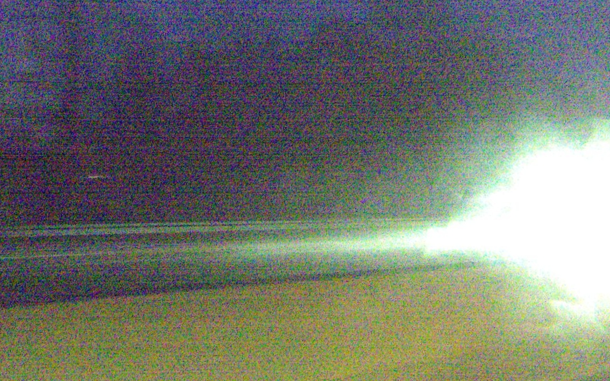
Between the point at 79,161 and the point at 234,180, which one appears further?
the point at 234,180

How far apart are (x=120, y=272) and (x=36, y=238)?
15.6 meters

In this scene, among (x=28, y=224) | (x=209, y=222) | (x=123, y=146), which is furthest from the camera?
(x=123, y=146)

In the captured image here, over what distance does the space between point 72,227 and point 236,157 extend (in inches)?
680

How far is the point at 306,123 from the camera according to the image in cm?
4481

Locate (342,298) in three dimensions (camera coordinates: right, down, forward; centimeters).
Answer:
(24, 67, 364)

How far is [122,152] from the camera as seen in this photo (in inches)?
1461

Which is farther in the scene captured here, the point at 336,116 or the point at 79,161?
the point at 336,116

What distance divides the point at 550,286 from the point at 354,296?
2.14 metres

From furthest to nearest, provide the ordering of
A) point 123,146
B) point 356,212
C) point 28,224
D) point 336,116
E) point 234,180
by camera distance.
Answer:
point 336,116 → point 356,212 → point 234,180 → point 123,146 → point 28,224

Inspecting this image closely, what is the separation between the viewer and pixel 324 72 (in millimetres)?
44902

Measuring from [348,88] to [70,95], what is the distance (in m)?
20.4

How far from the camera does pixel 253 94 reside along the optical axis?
154ft

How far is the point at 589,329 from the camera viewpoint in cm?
512

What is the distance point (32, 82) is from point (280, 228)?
20057 mm

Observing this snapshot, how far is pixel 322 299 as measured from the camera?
3.51 metres

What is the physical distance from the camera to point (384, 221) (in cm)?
3980

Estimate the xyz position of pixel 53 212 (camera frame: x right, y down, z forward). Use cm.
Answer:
(-1414, 115, 3024)

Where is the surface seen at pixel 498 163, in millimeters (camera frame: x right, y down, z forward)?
(21275, -2933, 63949)

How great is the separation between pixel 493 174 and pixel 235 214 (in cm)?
3642

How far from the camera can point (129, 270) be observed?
13.9 meters

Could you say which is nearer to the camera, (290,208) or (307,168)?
(290,208)

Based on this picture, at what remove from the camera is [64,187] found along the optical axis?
3220 centimetres
